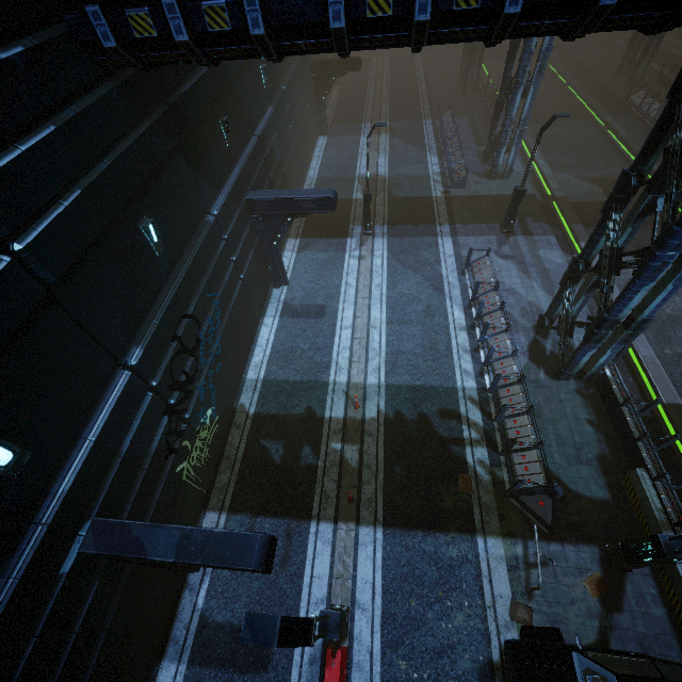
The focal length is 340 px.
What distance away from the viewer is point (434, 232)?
19.2 m

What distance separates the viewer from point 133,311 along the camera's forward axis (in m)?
7.95

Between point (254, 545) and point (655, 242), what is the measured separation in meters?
11.3

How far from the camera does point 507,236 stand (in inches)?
731

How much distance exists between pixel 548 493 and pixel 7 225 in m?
13.5

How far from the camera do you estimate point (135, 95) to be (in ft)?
24.8

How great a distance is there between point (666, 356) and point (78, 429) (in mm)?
20612

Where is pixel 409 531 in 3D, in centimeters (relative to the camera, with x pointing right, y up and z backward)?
(210, -581, -1041)

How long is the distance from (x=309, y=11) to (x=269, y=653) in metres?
14.0

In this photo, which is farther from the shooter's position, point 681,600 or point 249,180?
point 249,180

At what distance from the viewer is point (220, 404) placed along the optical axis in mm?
12344

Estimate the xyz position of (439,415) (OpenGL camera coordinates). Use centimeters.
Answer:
(365, -274, -1262)

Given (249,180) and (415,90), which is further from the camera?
(415,90)

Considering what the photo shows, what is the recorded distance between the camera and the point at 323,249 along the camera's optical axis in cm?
1911

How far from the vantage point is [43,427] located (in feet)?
19.3

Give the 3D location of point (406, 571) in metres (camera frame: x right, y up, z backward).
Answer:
(1.88, -6.63, -9.80)

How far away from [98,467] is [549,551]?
11798 millimetres

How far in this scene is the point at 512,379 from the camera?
1255 centimetres

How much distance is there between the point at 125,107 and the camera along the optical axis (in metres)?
7.25

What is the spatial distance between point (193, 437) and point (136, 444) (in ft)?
8.03

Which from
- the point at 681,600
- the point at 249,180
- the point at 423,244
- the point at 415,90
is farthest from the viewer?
the point at 415,90

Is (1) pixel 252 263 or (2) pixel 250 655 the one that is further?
(1) pixel 252 263

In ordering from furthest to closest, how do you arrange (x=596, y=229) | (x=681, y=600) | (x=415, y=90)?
(x=415, y=90) > (x=596, y=229) > (x=681, y=600)
